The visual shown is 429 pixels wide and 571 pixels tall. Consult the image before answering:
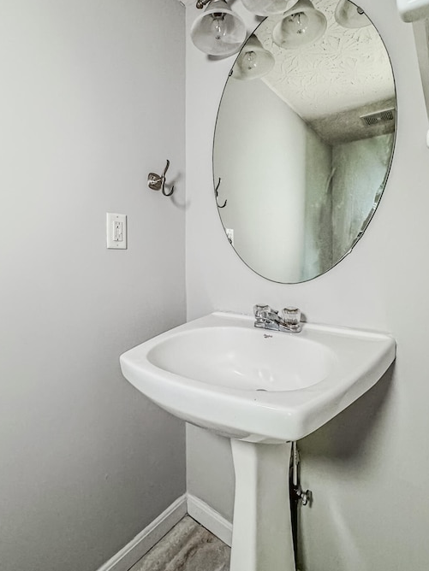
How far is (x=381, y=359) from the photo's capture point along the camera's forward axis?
2.40 feet

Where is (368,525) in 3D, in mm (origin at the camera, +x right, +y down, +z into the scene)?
(410, 638, 893)

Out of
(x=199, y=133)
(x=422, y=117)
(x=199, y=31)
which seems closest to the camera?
(x=422, y=117)

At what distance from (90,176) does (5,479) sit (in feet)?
2.68

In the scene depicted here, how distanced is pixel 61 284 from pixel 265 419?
2.15 ft

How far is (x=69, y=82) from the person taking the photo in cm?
85

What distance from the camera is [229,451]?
1201 mm

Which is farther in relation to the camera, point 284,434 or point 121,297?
point 121,297

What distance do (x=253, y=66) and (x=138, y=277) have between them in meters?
0.81

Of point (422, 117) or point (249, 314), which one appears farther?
point (249, 314)

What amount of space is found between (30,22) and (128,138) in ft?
1.19

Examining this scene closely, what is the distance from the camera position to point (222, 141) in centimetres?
113

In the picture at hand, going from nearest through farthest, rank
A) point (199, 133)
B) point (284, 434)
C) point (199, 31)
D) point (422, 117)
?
point (284, 434)
point (422, 117)
point (199, 31)
point (199, 133)

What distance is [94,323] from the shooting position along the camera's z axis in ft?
3.16

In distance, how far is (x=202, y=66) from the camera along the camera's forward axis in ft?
3.82

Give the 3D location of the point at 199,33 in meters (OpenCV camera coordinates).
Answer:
(-0.05, -0.79, 0.96)

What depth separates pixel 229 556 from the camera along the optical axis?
1.18 m

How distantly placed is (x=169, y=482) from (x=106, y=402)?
49 centimetres

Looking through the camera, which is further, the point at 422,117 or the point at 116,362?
the point at 116,362

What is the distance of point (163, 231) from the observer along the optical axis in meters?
1.17

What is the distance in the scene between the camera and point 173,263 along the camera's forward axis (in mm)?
1226

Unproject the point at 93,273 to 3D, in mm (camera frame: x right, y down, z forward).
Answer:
(-365, -40, 952)

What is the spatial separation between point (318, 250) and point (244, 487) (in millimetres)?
640
